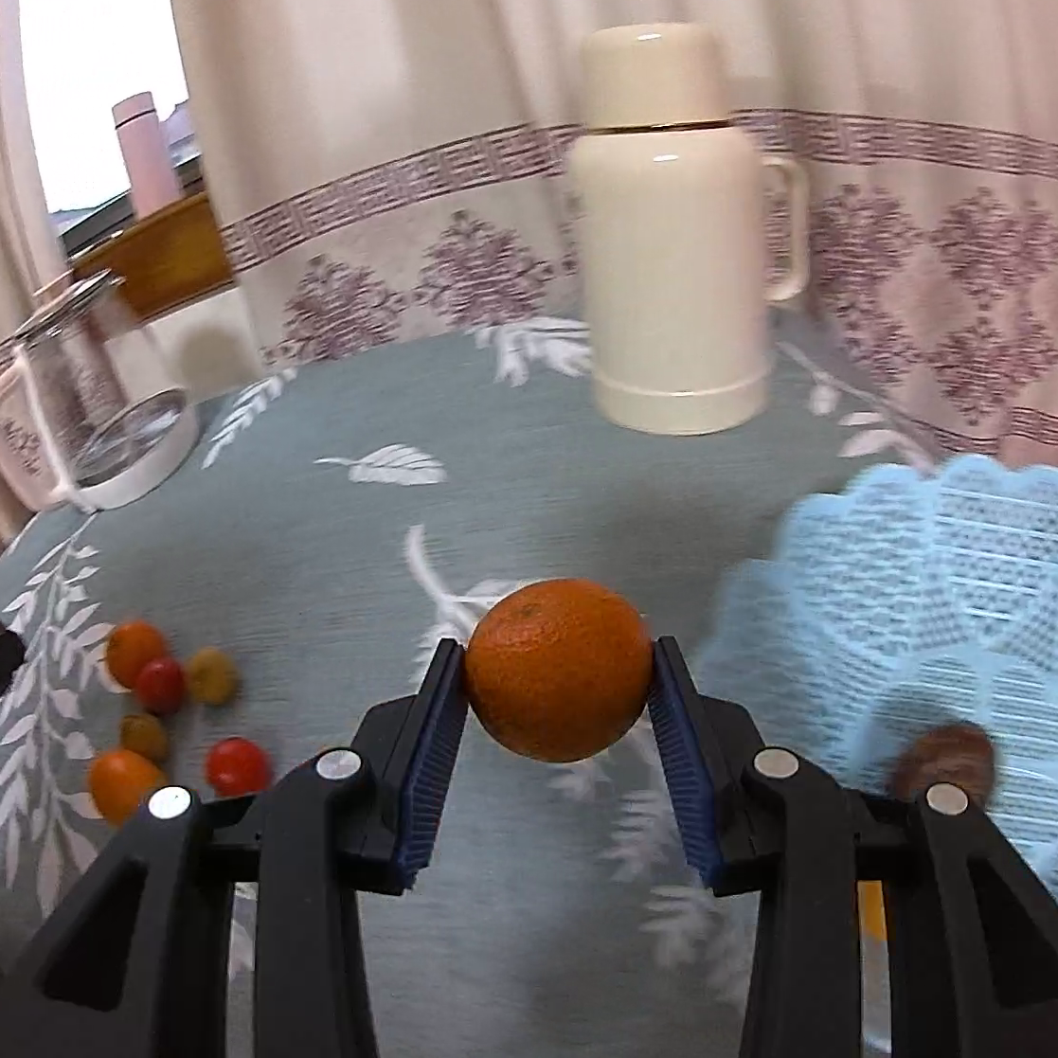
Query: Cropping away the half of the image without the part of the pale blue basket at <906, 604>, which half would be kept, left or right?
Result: right
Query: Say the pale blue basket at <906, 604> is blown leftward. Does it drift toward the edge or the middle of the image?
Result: the middle
